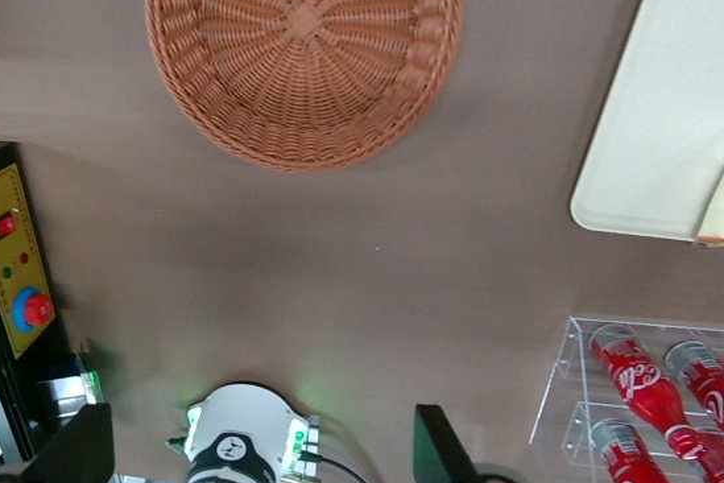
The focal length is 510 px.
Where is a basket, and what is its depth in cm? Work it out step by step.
Pixel: (302, 44)
Endpoints: (150, 48), (456, 48)
Apparent span = 456 - 150 = 306 px
Physical span ≈ 29.0 cm
Distance = focal length × physical span / apparent span = 510 × 29.0 / 306 = 48.3 cm
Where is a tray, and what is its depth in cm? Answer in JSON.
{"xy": [658, 123], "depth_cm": 52.4}
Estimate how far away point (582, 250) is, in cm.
60.4
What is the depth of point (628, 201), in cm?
56.7
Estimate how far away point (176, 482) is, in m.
0.90
